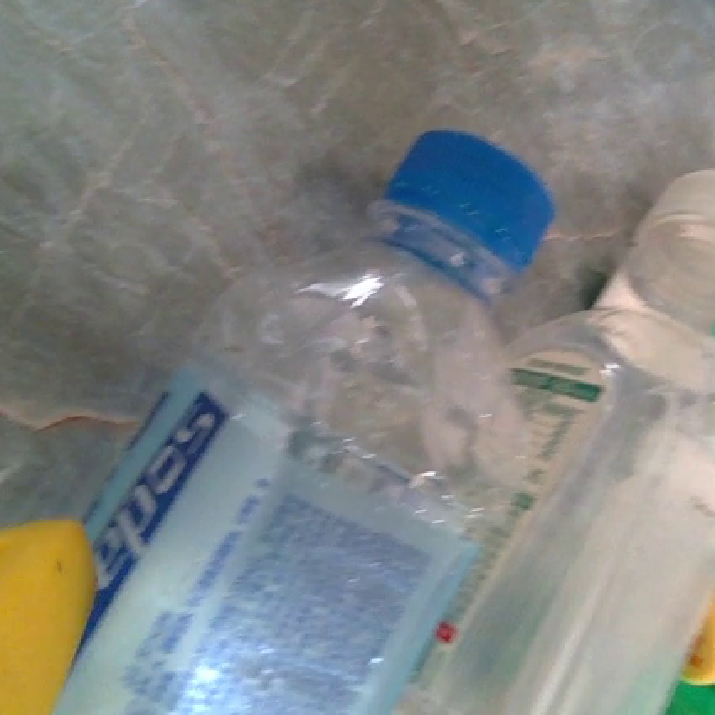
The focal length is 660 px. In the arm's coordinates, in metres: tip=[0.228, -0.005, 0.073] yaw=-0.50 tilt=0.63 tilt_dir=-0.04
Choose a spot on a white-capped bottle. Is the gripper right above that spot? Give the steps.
White-capped bottle: at (697, 345)
Going straight down, the gripper lands at: (383, 535)
Gap right in the picture ≈ 0.088 m
Gap up in the picture ≈ 0.015 m
Picture right, in the arm's axes = (cos(yaw), sin(yaw)) = (cos(-0.50), sin(-0.50)) = (0.878, -0.479)
Picture up, in the arm's axes = (-sin(yaw), cos(yaw)) = (0.479, 0.878)
Move = gap right × picture right + gap up × picture up = 0.088 × (0.878, -0.479) + 0.015 × (0.479, 0.878) = (0.084, -0.029) m
Goal = tip + move = (0.228, -0.005) + (0.084, -0.029) = (0.312, -0.034) m
Length of the move = √(0.084² + (-0.029)²) = 0.089 m
Lined up (within 0.02 m)? 0.089 ≥ 0.02, so no
